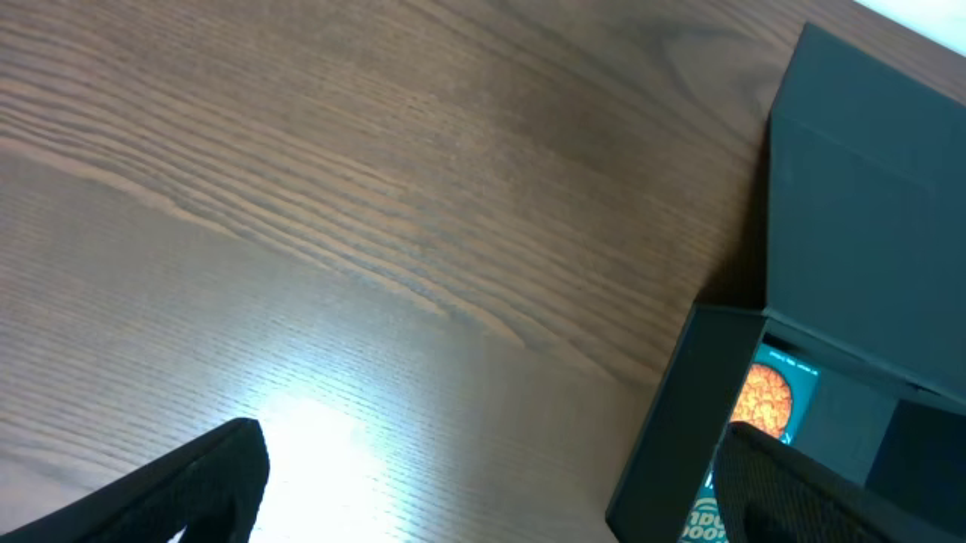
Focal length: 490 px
In this picture, how far from the camera is the box at column 856, row 309? Report lengths in inches. Return JSON. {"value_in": 12.6}
The box at column 856, row 309 is to the right of the end effector, true? Return JSON. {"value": true}
